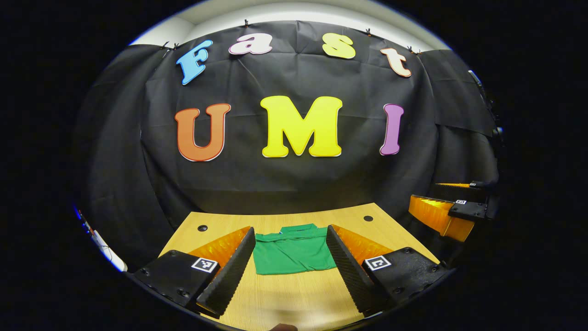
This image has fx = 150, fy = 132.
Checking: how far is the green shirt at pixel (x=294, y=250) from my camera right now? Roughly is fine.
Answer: Approx. 0.47 m.
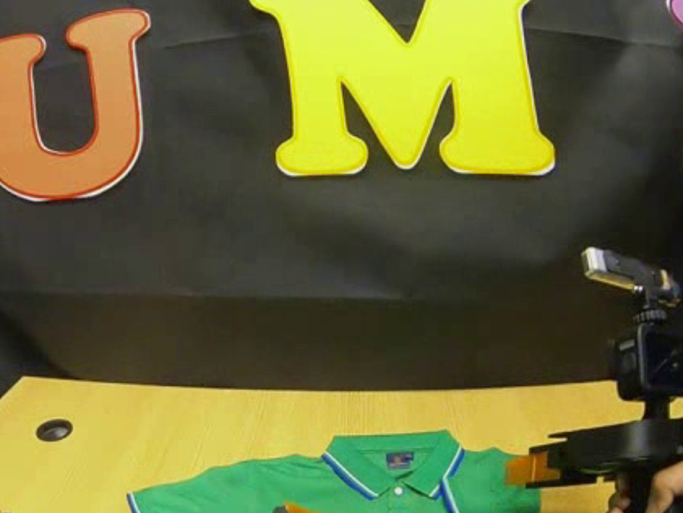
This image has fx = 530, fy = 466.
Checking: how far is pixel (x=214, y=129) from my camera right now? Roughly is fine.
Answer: Approx. 0.61 m.
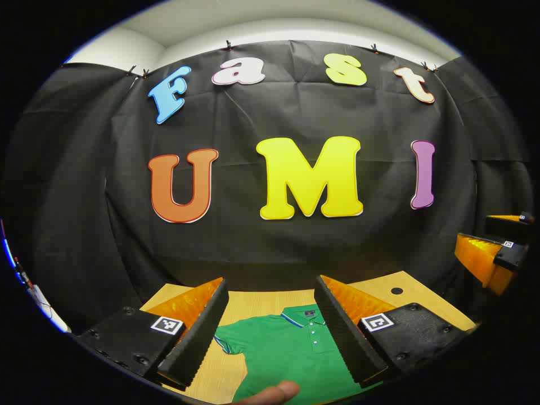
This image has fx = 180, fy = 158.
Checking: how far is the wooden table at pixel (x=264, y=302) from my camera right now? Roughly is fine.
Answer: Approx. 0.55 m.
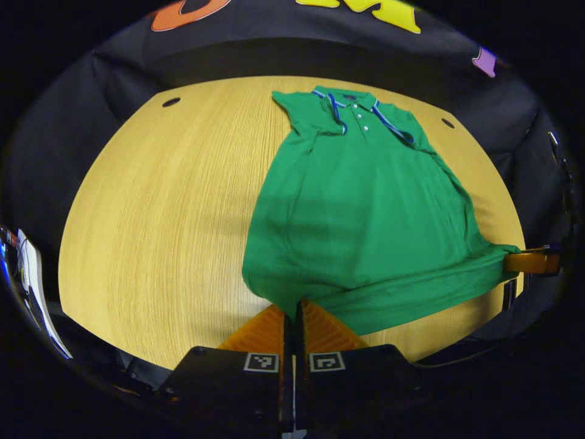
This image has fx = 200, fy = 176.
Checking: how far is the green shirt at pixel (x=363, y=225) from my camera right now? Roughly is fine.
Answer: Approx. 0.18 m.
